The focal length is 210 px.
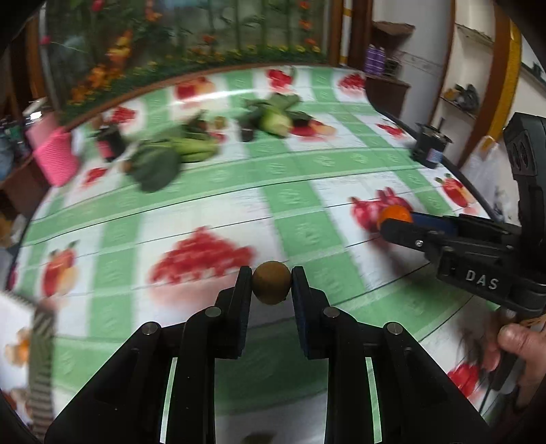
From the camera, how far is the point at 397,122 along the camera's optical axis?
1.253 feet

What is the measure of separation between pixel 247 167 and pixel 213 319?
212mm

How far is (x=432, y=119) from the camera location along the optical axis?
0.82 m

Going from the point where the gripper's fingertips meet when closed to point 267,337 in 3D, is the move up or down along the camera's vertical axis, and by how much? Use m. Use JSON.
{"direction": "down", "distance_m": 0.046}

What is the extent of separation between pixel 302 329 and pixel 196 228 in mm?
149

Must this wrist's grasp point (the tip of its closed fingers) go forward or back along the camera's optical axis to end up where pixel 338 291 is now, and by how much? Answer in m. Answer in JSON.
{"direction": "forward", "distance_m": 0.025}

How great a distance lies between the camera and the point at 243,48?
2.850 feet

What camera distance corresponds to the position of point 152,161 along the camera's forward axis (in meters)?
0.24

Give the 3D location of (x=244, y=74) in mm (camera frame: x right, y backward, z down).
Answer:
(-57, -378, -326)

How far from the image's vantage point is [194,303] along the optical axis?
0.486 feet

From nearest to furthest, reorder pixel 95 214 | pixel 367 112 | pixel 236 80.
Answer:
pixel 95 214 < pixel 236 80 < pixel 367 112

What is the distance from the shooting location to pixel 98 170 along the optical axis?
27.7 cm

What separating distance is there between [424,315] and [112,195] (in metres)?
0.39

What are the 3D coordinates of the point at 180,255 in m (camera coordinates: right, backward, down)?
(-0.080, -0.175, 0.029)

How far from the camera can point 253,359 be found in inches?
4.84

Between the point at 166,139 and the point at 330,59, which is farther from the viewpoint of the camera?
the point at 330,59

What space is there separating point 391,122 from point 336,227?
0.37 meters

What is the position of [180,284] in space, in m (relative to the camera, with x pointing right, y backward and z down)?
(-0.075, -0.158, 0.050)

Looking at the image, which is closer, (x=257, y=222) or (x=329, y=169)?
(x=257, y=222)

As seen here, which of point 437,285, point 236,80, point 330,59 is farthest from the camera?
point 330,59

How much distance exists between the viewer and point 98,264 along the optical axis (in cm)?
16.3

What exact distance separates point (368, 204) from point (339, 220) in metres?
0.05

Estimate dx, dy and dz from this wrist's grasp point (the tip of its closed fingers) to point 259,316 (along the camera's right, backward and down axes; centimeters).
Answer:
(-0.8, -1.3, 3.4)

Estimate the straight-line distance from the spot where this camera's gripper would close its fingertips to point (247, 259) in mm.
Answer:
47

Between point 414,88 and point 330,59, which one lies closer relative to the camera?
point 330,59

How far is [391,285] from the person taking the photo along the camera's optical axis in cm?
15.6

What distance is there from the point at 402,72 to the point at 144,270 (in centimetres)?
183.4
